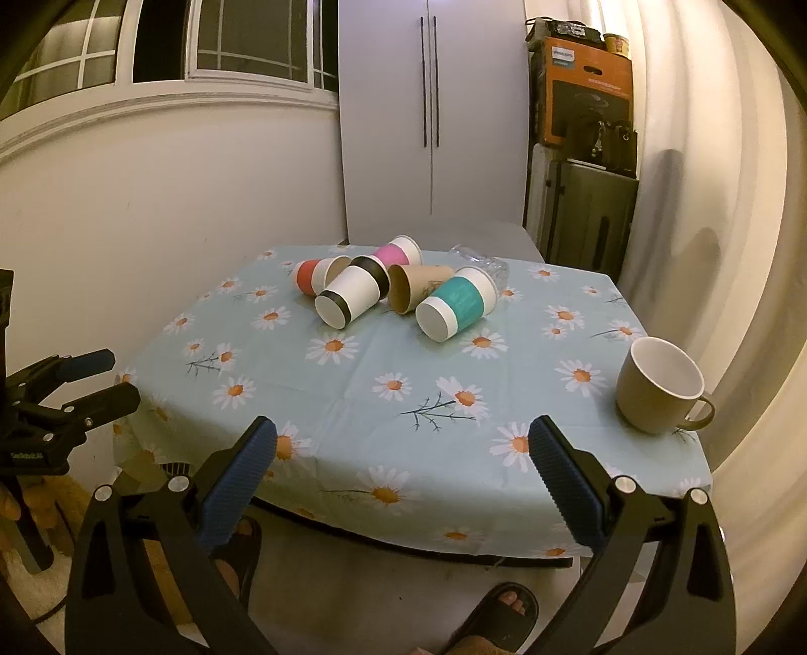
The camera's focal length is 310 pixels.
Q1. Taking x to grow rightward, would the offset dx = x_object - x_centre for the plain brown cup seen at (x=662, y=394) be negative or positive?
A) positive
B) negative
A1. A) positive

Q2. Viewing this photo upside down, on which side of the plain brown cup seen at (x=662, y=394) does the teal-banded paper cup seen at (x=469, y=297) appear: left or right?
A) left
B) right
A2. B) right

